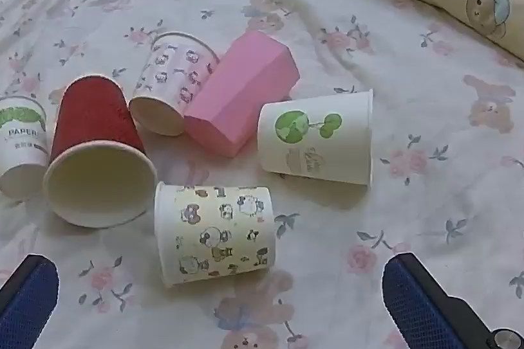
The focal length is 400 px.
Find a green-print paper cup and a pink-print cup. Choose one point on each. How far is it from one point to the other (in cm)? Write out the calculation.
Green-print paper cup: at (11, 125), depth ~ 32.6 cm
Pink-print cup: at (179, 64), depth ~ 32.7 cm
Gap across the image ~ 16.4 cm
Depth gap = 32.7 - 32.6 = 0.1 cm
Distance = sqrt(gap across the image**2 + depth gap**2) = sqrt(16.4**2 + 0.1**2) = 16.4 cm
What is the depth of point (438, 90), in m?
0.31
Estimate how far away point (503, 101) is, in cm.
28.0
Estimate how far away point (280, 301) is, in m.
0.24
